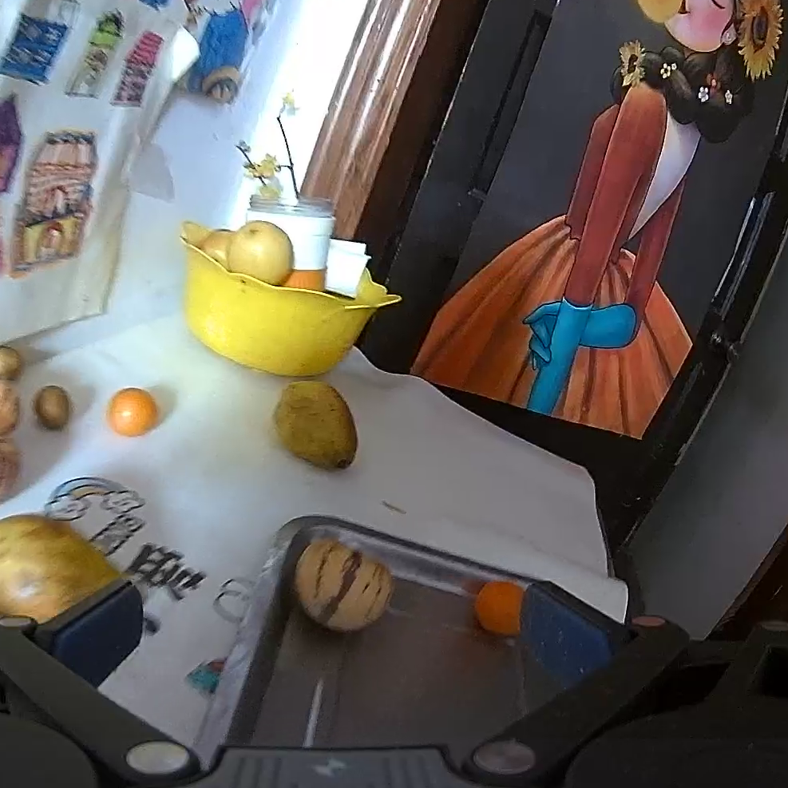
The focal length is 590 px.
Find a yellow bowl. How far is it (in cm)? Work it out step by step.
Position in the image: (261, 326)
Opposite edges: (184, 299), (361, 330)
Size in the image = √((361 − 184)² + (330 − 299)²) = 180 px
Real size ≈ 16.2 cm
Distance from the camera = focal length × real size / size in the image = 590 × 16.2 / 180 = 53.1 cm
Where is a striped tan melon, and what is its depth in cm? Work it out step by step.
Position in the image: (341, 586)
Opposite edges: (296, 566), (384, 610)
Size in the image = √((384 − 296)² + (610 − 566)²) = 98 px
Real size ≈ 4.8 cm
Distance from the camera = focal length × real size / size in the image = 590 × 4.8 / 98 = 28.9 cm
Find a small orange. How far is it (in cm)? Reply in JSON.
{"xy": [132, 409], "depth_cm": 36.8}
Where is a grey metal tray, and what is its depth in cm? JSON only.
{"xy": [416, 679], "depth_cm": 27.3}
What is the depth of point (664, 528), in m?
1.402
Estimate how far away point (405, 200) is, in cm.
78.0
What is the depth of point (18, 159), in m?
0.300
